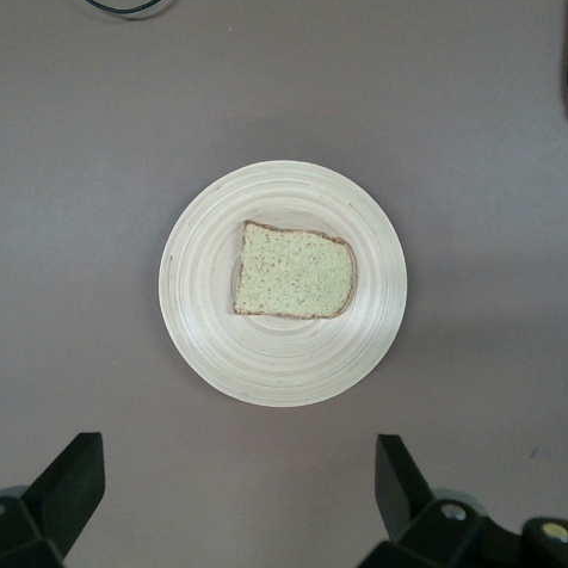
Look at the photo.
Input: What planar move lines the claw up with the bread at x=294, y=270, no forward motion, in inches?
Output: right by 1.6 inches, up by 1.8 inches
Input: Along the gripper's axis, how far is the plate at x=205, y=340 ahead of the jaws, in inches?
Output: 16.5 inches
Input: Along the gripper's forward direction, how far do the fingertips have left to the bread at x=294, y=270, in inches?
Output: 16.2 inches
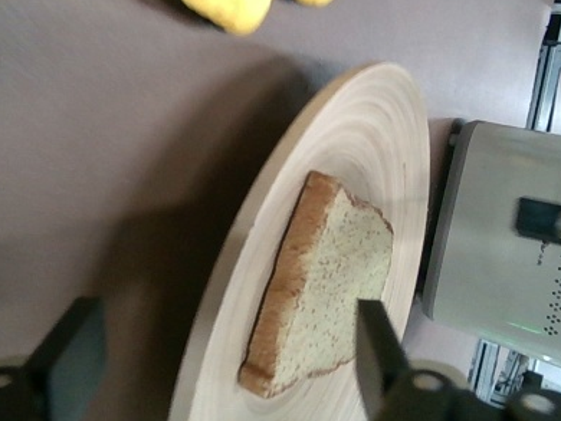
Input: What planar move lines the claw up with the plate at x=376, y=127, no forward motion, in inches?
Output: right by 2.8 inches, up by 2.1 inches
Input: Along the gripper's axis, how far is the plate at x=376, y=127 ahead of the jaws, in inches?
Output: 5.5 inches
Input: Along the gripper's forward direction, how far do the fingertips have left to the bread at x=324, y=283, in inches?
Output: 2.7 inches
